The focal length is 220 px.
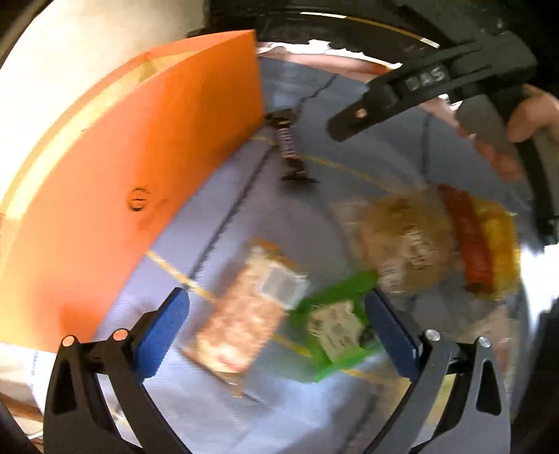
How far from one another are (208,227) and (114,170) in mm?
86

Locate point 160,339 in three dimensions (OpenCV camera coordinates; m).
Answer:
(-0.049, 0.046, 0.073)

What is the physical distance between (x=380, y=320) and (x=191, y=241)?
0.465 feet

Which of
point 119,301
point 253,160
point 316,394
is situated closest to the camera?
point 316,394

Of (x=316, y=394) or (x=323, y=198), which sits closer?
(x=316, y=394)

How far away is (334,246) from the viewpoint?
0.154 metres

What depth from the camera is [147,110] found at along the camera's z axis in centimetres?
10.5

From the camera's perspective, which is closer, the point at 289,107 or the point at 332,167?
the point at 332,167

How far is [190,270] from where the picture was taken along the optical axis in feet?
0.497

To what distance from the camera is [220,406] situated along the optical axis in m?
0.109

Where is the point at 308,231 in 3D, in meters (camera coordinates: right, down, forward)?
(0.024, -0.001, 0.161)

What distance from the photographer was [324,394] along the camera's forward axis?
4.36 inches

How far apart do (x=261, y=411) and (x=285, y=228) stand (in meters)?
0.137

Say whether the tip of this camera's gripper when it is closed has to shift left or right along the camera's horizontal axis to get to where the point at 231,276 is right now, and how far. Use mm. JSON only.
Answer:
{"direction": "left", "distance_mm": 32}

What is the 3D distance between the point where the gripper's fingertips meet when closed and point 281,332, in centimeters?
3.2

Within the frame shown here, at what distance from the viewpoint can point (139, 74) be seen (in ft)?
0.605

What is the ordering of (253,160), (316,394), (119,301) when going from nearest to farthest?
(316,394) → (119,301) → (253,160)

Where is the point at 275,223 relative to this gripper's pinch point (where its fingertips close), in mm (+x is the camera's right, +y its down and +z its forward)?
(-1, -41, 34)

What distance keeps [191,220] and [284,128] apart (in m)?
0.131

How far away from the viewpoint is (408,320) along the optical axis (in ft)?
0.233

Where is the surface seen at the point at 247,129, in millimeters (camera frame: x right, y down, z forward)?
(-30, -104, 198)

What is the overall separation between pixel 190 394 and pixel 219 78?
24.1 cm

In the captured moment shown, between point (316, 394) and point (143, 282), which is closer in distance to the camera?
point (316, 394)

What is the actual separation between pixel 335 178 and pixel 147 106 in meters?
0.159

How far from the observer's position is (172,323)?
8.5cm

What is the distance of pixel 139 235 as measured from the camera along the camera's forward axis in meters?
0.148

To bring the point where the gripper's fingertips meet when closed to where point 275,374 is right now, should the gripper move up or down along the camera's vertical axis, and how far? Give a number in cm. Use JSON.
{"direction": "down", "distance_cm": 5.9}
